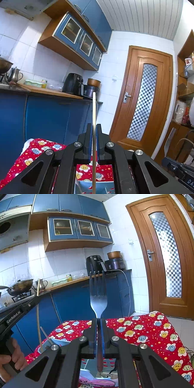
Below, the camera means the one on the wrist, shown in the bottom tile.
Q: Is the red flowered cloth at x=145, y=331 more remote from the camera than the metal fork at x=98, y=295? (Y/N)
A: Y
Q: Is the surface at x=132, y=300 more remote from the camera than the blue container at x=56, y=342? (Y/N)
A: Y
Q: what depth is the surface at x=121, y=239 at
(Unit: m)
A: 1.364 metres
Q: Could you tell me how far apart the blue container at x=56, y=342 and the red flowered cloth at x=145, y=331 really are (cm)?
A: 30.8 centimetres
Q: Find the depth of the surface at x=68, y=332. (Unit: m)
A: 0.404 metres
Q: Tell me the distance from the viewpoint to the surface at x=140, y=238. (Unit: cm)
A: 111.6 centimetres
